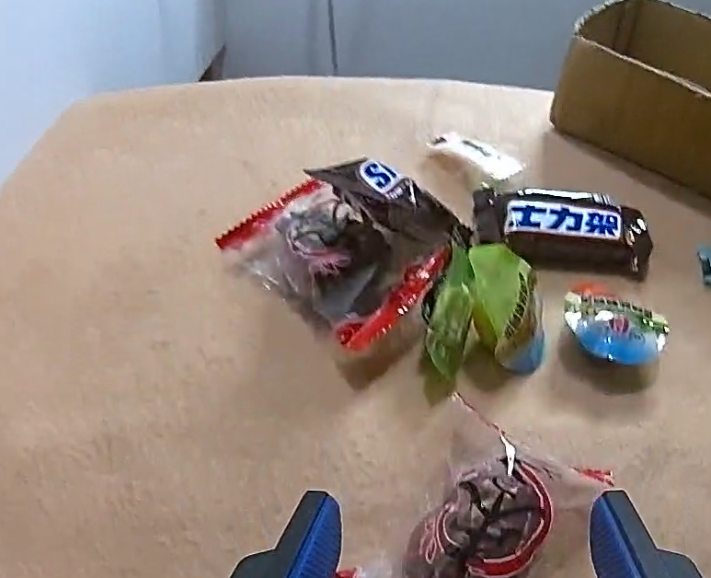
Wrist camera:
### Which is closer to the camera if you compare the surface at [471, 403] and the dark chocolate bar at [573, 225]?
surface at [471, 403]

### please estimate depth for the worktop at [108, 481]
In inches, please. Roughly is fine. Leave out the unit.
7

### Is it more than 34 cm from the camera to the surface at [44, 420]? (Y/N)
N.

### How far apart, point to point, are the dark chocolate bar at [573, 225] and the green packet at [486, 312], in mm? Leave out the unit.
76

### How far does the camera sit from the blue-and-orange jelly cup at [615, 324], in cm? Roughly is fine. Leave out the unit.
19

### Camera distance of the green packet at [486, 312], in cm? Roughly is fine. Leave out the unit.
18

